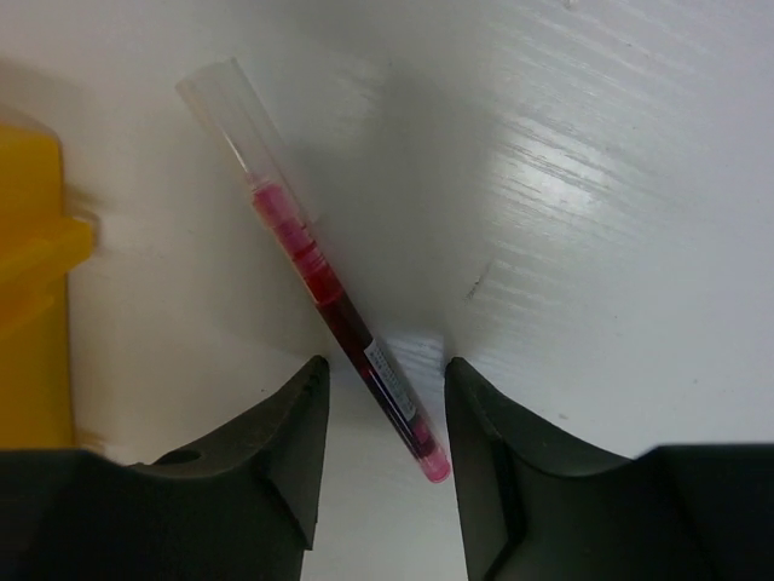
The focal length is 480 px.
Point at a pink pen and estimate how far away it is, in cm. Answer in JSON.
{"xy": [219, 93], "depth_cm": 11.5}
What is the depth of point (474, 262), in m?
0.132
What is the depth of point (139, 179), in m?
0.124
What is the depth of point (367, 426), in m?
0.159
